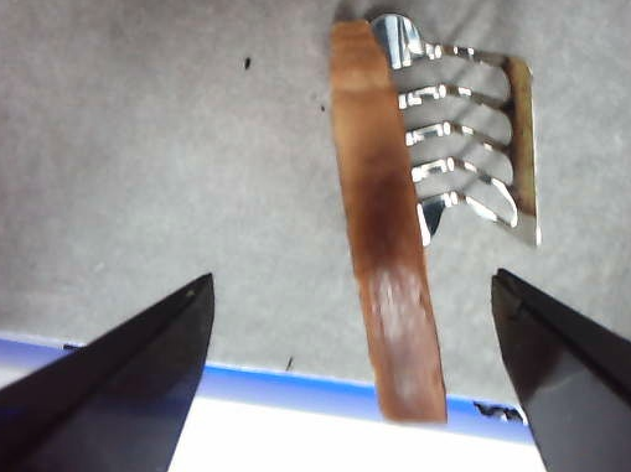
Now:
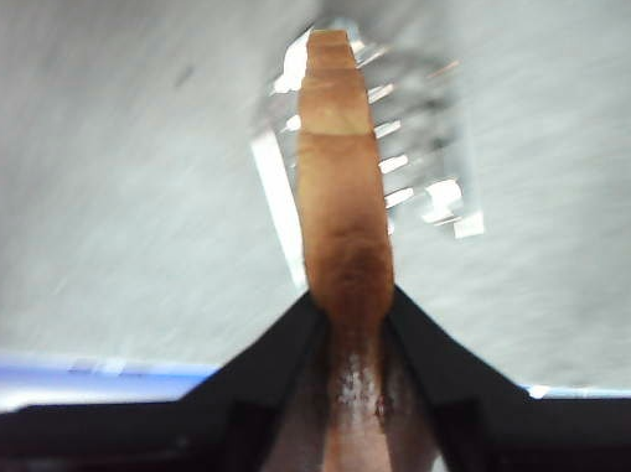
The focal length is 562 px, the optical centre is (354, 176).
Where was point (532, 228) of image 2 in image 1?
[581, 247]
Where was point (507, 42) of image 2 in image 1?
[577, 53]
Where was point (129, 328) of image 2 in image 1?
hidden
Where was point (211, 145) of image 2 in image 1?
[268, 134]
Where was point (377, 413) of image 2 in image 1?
moved
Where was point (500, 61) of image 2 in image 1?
[567, 71]
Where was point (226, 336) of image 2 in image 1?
[260, 334]
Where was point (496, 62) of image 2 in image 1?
[564, 72]
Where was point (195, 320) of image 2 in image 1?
[231, 314]
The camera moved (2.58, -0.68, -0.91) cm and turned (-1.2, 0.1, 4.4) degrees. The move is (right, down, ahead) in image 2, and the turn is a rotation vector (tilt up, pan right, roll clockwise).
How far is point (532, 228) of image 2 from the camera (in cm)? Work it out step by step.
Match in image 1: (581, 247)
Lens distortion: small
Without the rotation = (581, 247) rotated by (1.2, -0.1, -4.4) degrees = (584, 218)
Shift in x = 584 − 532 = 52 px
Pixels from centre = 584 − 354 = 230 px
Depth = (focal length × move right − pixels from centre × move ahead) / shift = (562 × 2.58 − 230 × (-0.91)) / 52 = (1449.96 − (-209.3)) / 52 = 1659.26 / 52 = 31.9 cm
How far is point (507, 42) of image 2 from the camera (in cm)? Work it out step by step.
Match in image 1: (577, 53)
Lens distortion: small
Without the rotation = (577, 53) rotated by (1.2, -0.1, -4.4) degrees = (566, 24)
Shift in x = 566 − 507 = 59 px
Pixels from centre = 566 − 354 = 212 px
Depth = (focal length × move right − pixels from centre × move ahead) / shift = (562 × 2.58 − 212 × (-0.91)) / 59 = (1449.96 − (-192.92)) / 59 = 1642.88 / 59 = 27.8 cm
